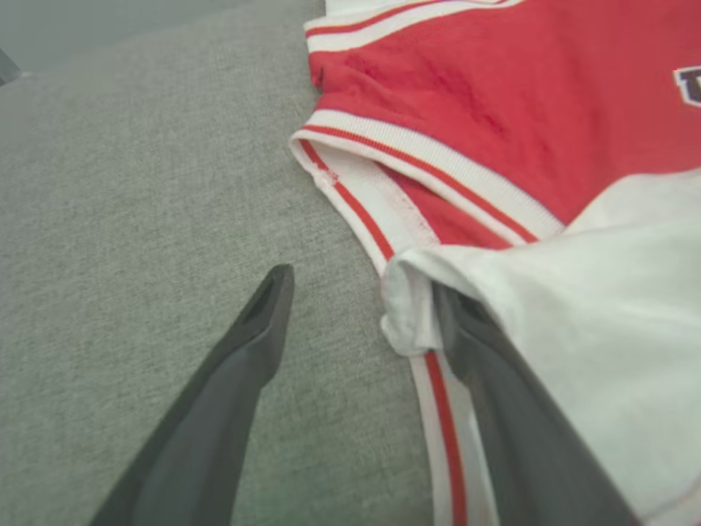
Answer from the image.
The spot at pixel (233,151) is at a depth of fourteen centimetres.
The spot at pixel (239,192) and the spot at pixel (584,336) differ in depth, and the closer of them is the spot at pixel (584,336).
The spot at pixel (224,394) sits seven centimetres from the camera.
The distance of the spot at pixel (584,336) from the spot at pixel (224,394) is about nine centimetres.
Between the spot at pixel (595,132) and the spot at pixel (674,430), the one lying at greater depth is the spot at pixel (595,132).
